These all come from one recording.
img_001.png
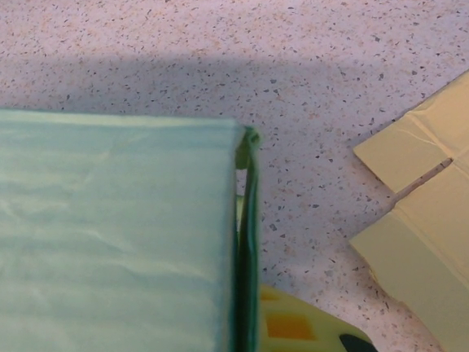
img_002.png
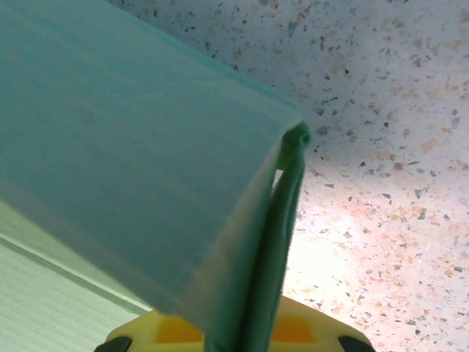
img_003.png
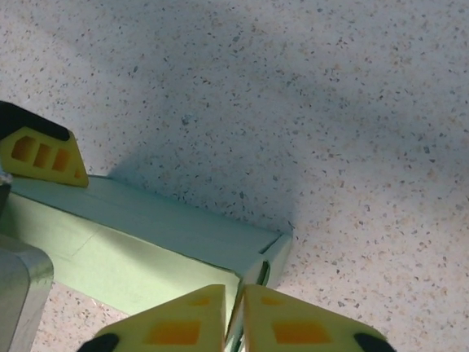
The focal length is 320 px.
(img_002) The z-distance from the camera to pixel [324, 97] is 110 millimeters.
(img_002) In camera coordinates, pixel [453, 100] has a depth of 101 millimeters.
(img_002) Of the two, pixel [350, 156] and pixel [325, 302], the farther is pixel [325, 302].
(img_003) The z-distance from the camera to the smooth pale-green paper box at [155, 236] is 123 millimeters.
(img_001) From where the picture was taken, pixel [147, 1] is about 287 millimeters away.
